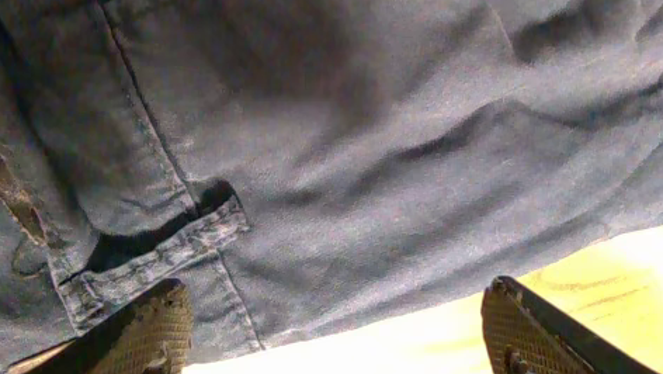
* **jaw tips to the cloth located at (x=329, y=96) forward along the tool axis (cm):** 7
* **gripper line to the cloth located at (x=329, y=96), vertical (wrist cam) (cm):** up 2
